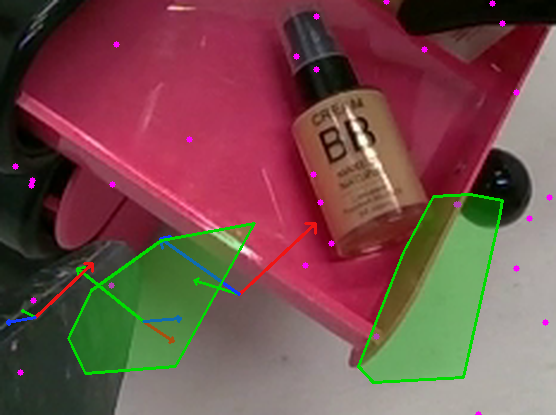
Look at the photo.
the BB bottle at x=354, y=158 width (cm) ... 3.5
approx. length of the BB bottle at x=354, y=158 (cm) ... 9.4
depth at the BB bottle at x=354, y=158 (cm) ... 32.3
